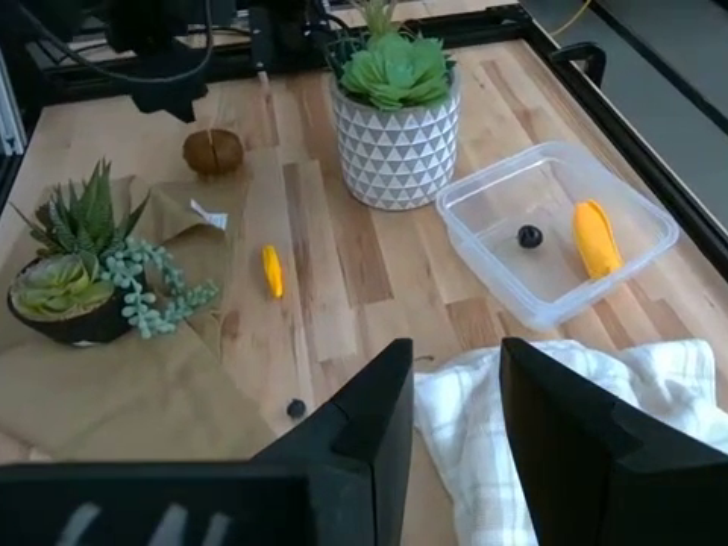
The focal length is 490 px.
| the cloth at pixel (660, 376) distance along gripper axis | 23.2 cm |
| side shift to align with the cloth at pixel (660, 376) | Right: 17.9 cm |
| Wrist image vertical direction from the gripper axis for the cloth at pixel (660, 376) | Down |
